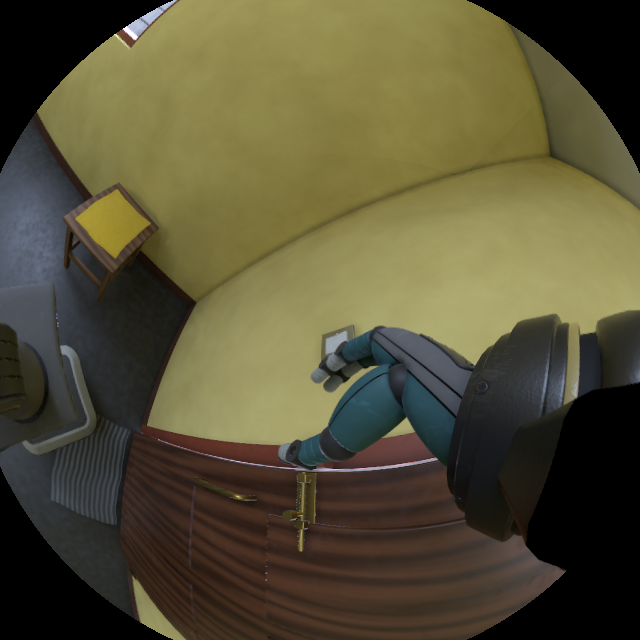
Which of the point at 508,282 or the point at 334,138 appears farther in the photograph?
the point at 334,138

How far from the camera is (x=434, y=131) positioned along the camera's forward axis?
567mm

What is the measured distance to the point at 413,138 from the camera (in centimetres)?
61.6

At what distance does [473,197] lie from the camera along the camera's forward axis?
54.7 cm

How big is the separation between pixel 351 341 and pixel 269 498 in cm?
36.5

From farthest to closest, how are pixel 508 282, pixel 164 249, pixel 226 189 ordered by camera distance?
pixel 164 249 → pixel 226 189 → pixel 508 282

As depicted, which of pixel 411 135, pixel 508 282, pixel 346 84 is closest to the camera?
pixel 508 282

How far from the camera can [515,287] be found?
31.5 cm

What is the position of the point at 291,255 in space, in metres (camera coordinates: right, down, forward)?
(-0.133, -0.300, 0.951)

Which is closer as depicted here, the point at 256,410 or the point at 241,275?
the point at 256,410

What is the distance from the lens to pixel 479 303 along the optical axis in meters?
0.35

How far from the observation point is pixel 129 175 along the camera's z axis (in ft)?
2.10

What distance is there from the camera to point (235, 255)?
1122mm

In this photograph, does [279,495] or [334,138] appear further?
[334,138]

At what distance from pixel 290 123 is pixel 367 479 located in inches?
44.27

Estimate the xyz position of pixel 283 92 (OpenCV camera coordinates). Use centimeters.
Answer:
(-14.7, -91.6, 48.9)

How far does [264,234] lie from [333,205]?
15.25 inches

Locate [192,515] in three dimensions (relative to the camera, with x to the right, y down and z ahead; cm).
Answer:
(-33.0, 50.6, 30.7)

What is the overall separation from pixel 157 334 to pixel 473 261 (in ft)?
5.41

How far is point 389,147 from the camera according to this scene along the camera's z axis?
66.8 centimetres

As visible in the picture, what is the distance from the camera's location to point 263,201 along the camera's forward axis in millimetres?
888

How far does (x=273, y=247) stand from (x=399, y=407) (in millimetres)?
1141

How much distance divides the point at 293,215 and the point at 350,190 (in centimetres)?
30.1
